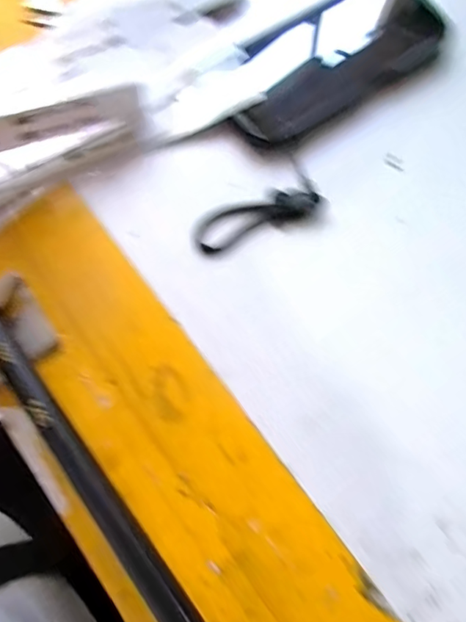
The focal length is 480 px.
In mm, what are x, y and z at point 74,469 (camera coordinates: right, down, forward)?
(-89, 89, 266)

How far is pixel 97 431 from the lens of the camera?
27.0cm

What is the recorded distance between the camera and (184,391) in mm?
275

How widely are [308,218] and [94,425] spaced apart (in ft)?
0.594

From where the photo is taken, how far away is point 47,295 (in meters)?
0.288

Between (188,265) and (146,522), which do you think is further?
(188,265)

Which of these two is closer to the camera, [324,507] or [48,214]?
[324,507]

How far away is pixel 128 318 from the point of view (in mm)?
288

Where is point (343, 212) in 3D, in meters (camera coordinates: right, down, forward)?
(0.070, -0.063, 0.307)

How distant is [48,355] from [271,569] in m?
0.173

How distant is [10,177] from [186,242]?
12.6 centimetres

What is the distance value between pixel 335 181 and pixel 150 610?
0.892 feet

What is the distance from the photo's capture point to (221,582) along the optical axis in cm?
25.0

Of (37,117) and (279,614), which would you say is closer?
(279,614)

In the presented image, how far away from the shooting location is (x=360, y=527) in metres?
0.259

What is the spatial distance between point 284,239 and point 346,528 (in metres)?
0.170

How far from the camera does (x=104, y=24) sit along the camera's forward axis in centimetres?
34.0

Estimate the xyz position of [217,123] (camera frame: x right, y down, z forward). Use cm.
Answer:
(-1.0, -12.6, 31.9)

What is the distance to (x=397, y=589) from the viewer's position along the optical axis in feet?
0.816

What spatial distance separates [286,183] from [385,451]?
17.5 centimetres

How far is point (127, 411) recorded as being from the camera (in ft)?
0.894

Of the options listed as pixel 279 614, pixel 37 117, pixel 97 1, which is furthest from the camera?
pixel 97 1

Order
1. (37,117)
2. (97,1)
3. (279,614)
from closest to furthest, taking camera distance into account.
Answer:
(279,614) → (37,117) → (97,1)
